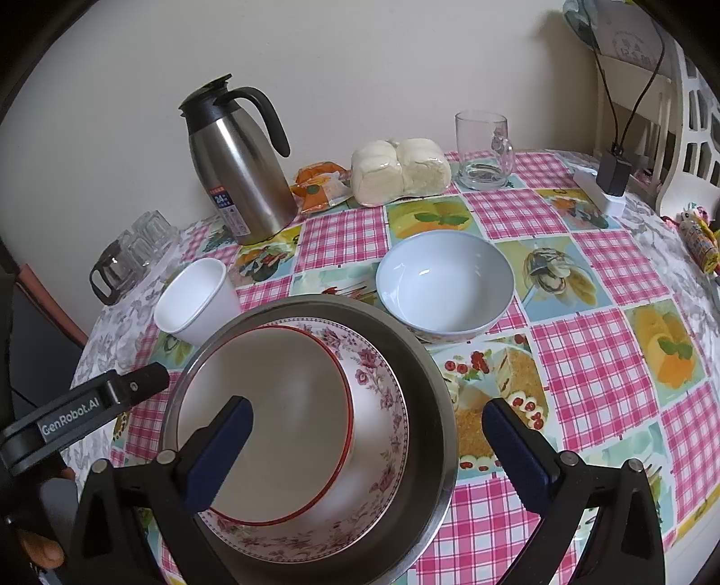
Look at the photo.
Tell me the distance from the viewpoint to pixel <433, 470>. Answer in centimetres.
roughly 12.9 centimetres

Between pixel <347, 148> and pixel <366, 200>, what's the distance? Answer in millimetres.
roughly 205 millimetres

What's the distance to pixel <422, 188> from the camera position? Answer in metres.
roughly 0.364 metres

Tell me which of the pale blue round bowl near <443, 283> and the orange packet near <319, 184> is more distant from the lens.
the orange packet

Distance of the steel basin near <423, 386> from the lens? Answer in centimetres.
roughly 15.6 centimetres

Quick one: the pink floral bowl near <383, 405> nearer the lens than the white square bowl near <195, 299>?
yep

